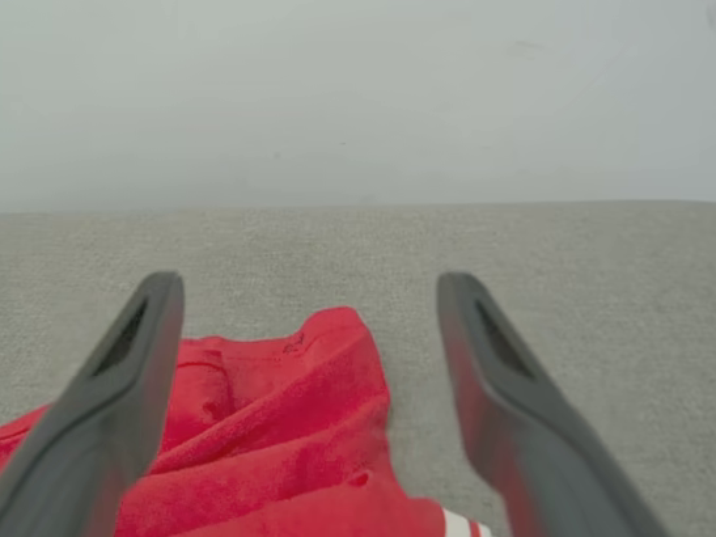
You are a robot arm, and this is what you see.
Q: Is distance camera to the point at column 118, row 380 smaller than 13 cm? Answer yes or no.
A: yes
Q: If you measured straight from the point at column 118, row 380 to the point at column 652, row 176 with a ruler, what would you get? Give it in cm.
A: 66.2
Q: Please give distance of the point at column 394, row 425 from the point at column 149, row 34. Give it in cm.
A: 45.3
Q: camera distance: the point at column 598, row 97 less than the point at column 602, row 246? Answer yes or no.
A: no
Q: Distance of the point at column 149, row 34 from the lens? Give it in cm.
A: 57.2
Q: Can you tell how far the point at column 652, row 176 is from the camera? Give it in cm.
A: 65.0
